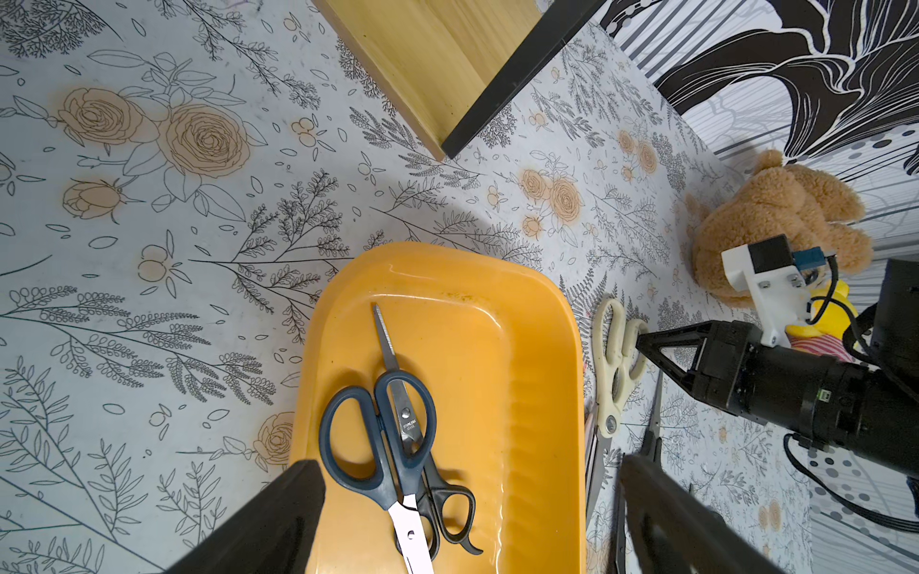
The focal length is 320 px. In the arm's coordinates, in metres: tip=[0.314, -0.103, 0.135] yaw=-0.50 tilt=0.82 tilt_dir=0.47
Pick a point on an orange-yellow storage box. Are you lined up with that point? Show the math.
Orange-yellow storage box: at (496, 347)
Going straight down, the gripper lands at: (367, 412)
Offset right in the picture ≈ 0.100 m
Offset up in the picture ≈ 0.035 m
Picture right, in the arm's axes = (cos(yaw), sin(yaw)) = (cos(-0.50), sin(-0.50)) = (0.878, -0.479)
Picture up, in the arm's axes = (-sin(yaw), cos(yaw)) = (0.479, 0.878)
Move = offset right * picture right + offset up * picture up = 0.100 * (0.878, -0.479) + 0.035 * (0.479, 0.878) = (0.105, -0.017) m
Target = tip + move = (0.314, -0.103) + (0.105, -0.017) = (0.419, -0.120) m
Length of the move = sqrt(0.105^2 + (-0.017)^2) = 0.106 m
Lined up (within 0.02 m)? 0.106 >= 0.02, so no
